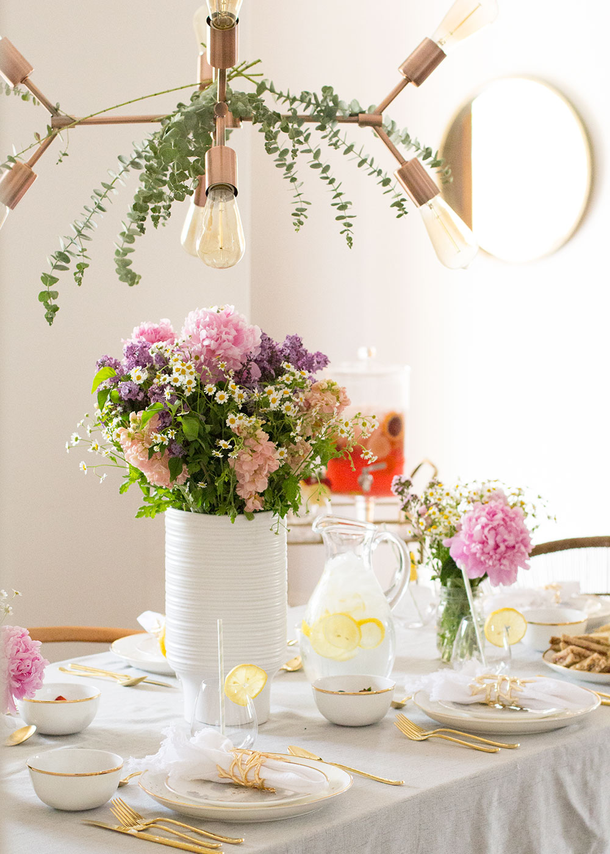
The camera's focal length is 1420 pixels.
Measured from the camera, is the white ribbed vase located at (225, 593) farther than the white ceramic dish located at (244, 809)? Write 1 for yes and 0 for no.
1
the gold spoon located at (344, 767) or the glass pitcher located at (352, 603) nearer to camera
The gold spoon.
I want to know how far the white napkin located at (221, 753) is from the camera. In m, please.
Roughly 1.82 m.
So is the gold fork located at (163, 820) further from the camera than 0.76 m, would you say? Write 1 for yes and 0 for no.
1
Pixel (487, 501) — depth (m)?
Roughly 2.43 m.
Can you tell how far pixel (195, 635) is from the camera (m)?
Roughly 2.08 m.
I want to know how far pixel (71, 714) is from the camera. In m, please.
Roughly 2.04 m.
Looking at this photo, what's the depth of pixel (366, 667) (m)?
Roughly 2.20 m.
